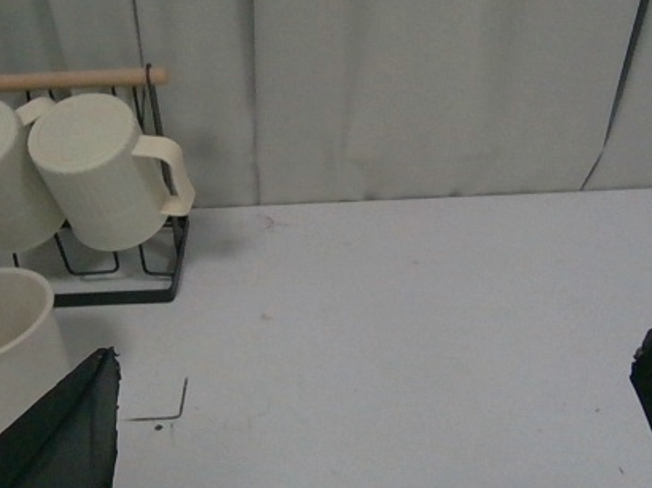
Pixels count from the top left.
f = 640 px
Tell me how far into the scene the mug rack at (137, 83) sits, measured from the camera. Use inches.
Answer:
19.2
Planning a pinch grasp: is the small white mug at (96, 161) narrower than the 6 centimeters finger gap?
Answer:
No
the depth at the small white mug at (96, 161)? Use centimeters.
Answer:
42.5
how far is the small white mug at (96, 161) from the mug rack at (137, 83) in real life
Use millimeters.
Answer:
91
